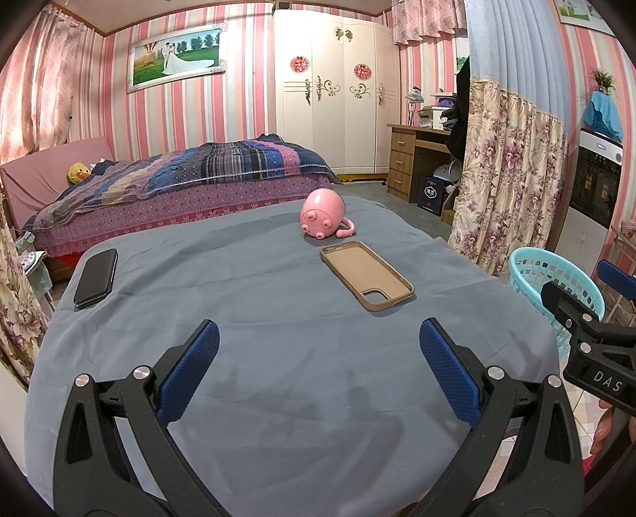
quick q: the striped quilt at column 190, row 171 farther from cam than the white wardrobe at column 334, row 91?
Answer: No
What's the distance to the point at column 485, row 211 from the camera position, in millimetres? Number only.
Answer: 861
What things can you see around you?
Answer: I can see a cloth-covered table with a phone case and a pink mug-like object on it, plus a bed, a wardrobe, curtains and a basket.
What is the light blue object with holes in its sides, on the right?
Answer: A plastic basket.
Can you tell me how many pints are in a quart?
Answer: Two pints.
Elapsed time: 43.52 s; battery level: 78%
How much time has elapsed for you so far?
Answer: 43.52 seconds
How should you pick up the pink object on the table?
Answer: Grip it gently and keep it steady.
